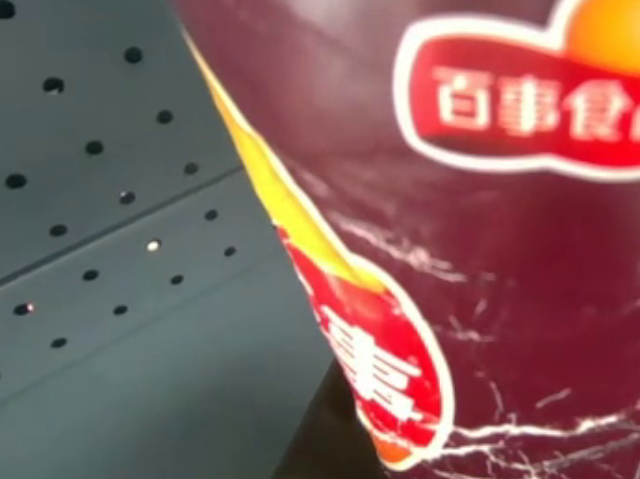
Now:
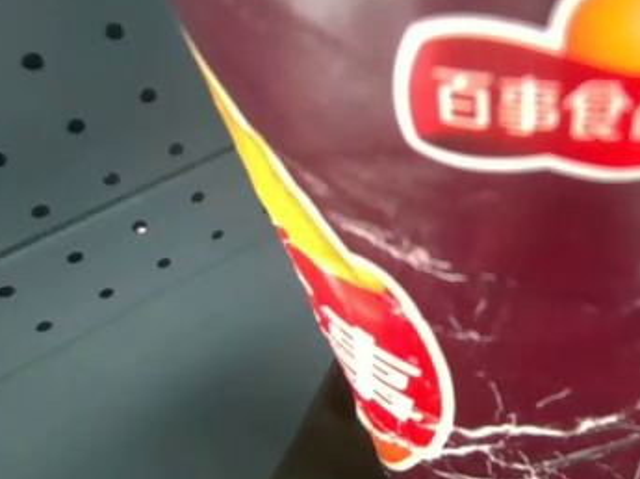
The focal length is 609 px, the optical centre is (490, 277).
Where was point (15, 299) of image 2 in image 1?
[31, 317]
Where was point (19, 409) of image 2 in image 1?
[33, 425]
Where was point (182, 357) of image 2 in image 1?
[194, 374]
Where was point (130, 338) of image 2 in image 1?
[143, 354]
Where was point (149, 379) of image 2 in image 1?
[161, 396]
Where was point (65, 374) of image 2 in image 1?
[79, 390]
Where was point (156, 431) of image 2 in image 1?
[168, 448]
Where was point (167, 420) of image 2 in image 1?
[179, 437]
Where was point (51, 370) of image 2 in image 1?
[64, 386]
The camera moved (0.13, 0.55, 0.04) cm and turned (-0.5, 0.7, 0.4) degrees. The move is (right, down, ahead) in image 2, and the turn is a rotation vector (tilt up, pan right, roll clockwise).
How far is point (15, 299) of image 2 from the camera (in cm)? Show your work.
Same point in image 1: (31, 317)
Lens distortion: small
Corrected for the turn = (31, 317) rotated by (0.5, -0.7, -0.4) degrees = (20, 315)
Disparity in y = 315 - 299 = 16 px
Pixels from centre = 315 - 277 = 38 px
Depth = (focal length × move down - pixels from centre × move ahead) / disparity = (609 × 0.55 - 38 × 0.04) / 16 = (334.95 - 1.52) / 16 = 333.43 / 16 = 20.8 cm
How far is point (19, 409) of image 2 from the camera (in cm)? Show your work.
Same point in image 1: (33, 425)
Lens distortion: small
Corrected for the turn = (33, 425) rotated by (0.5, -0.7, -0.4) degrees = (23, 424)
Disparity in y = 424 - 409 = 15 px
Pixels from centre = 424 - 277 = 147 px
Depth = (focal length × move down - pixels from centre × move ahead) / disparity = (609 × 0.55 - 147 × 0.04) / 15 = (334.95 - 5.88) / 15 = 329.07 / 15 = 21.9 cm
